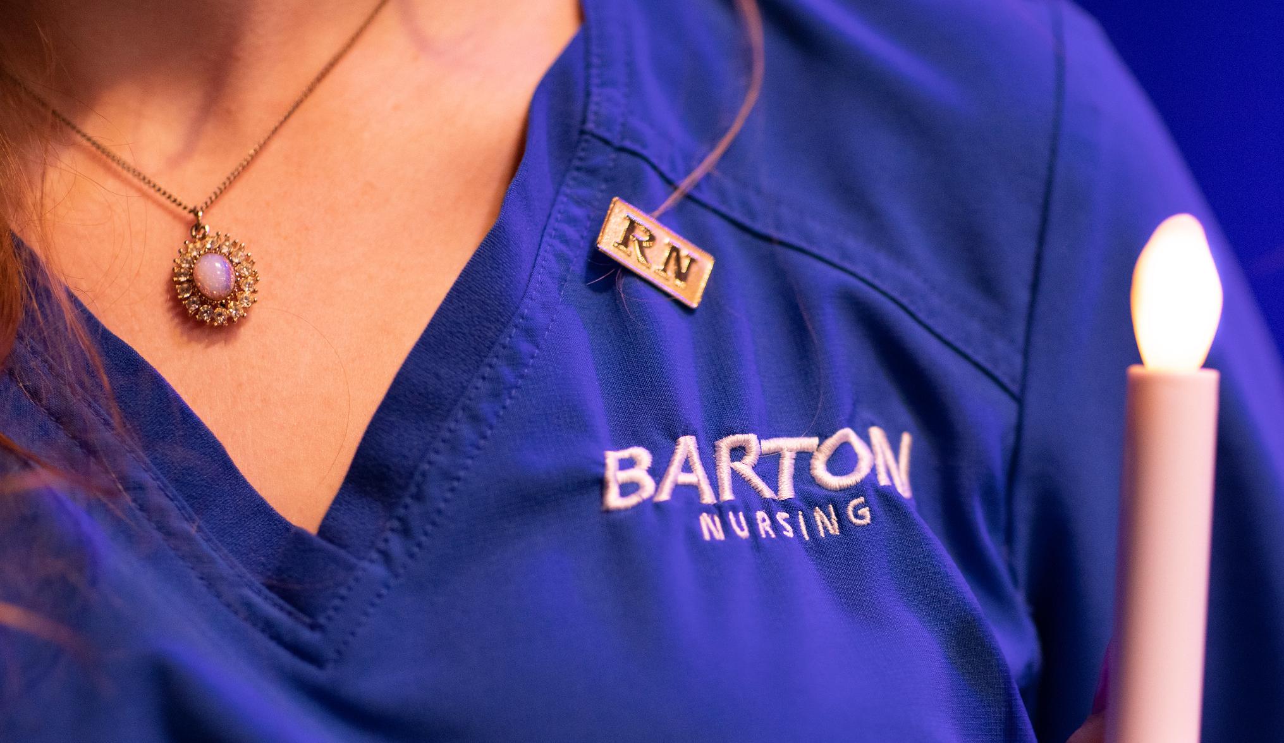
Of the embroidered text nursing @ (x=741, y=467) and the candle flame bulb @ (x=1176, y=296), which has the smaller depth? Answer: Measured from the camera, the closer of the embroidered text nursing @ (x=741, y=467) and the candle flame bulb @ (x=1176, y=296) is the candle flame bulb.
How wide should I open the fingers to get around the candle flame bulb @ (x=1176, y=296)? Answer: The real-world width of the candle flame bulb @ (x=1176, y=296) is close to 17 millimeters.
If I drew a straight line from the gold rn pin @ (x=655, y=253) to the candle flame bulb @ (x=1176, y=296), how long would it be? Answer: As the crow flies, the gold rn pin @ (x=655, y=253) to the candle flame bulb @ (x=1176, y=296) is 141 millimeters.
